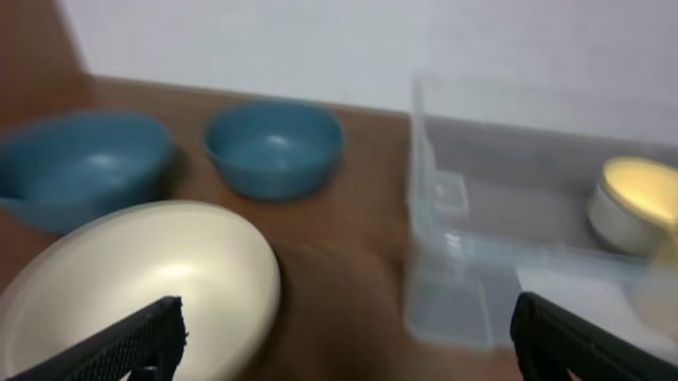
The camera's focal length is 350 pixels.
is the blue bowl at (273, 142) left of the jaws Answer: Yes.
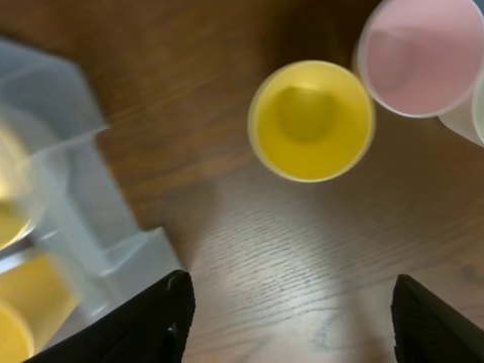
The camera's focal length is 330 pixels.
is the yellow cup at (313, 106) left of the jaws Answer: No.
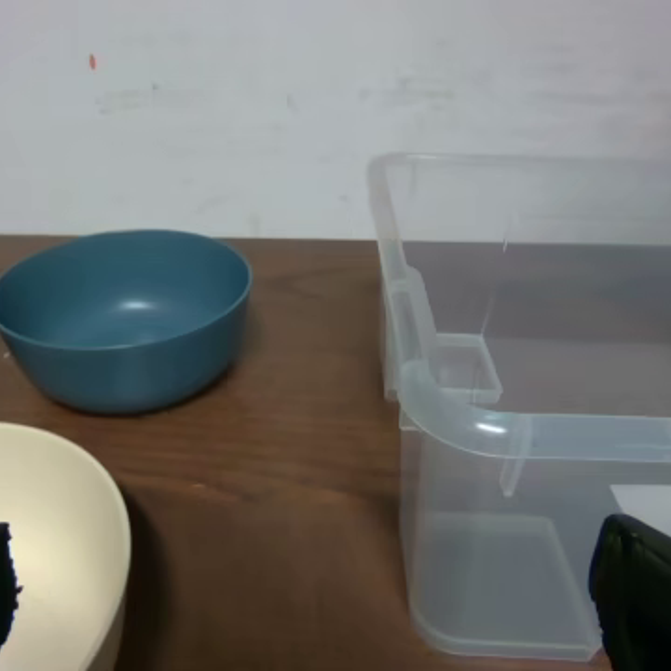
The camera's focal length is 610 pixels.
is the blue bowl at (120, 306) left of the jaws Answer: Yes.
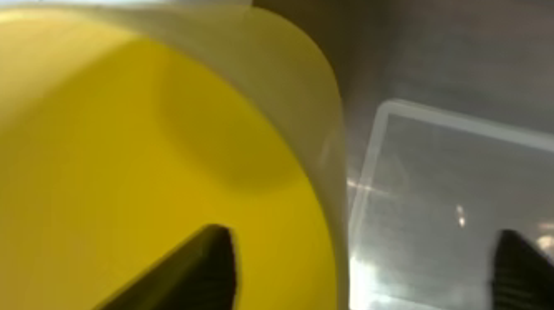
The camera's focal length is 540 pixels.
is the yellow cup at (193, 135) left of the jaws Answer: Yes.
